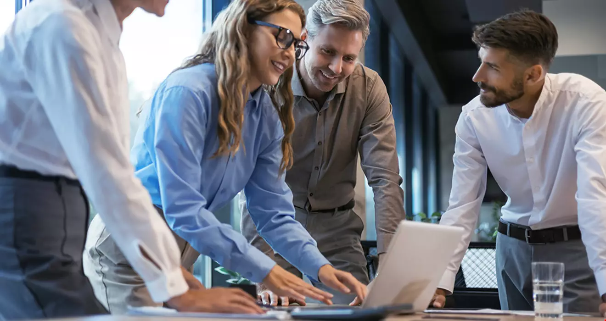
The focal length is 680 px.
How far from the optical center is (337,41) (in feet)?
8.61

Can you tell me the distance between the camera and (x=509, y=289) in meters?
2.69

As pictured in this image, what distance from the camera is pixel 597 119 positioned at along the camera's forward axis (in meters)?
2.38

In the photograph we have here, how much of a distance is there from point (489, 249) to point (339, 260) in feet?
3.98

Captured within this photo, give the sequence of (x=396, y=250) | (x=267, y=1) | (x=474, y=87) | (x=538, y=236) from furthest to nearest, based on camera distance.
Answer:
(x=474, y=87), (x=538, y=236), (x=267, y=1), (x=396, y=250)

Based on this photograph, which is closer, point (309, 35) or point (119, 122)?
point (119, 122)

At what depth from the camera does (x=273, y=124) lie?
81.0 inches

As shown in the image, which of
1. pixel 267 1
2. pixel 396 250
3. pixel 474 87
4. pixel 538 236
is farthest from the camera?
pixel 474 87

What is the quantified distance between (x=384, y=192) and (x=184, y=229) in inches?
47.0

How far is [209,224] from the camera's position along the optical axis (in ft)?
5.41

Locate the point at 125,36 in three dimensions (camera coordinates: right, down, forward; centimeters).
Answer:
(-93, -65, 356)

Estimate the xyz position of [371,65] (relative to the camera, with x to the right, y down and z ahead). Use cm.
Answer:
(71, -99, 706)

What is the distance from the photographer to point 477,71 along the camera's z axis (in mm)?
2666

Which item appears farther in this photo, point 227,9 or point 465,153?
point 465,153

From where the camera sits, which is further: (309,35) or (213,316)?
(309,35)

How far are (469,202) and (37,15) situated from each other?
187 cm

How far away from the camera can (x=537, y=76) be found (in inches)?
101

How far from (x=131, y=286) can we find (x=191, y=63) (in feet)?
2.13

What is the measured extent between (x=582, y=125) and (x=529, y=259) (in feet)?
1.77

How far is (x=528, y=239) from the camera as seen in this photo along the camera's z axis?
2.56m

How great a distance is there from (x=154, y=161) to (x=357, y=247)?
1.27 meters

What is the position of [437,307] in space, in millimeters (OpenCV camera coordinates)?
(439, 480, 2209)

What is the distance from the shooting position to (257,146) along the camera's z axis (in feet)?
6.61
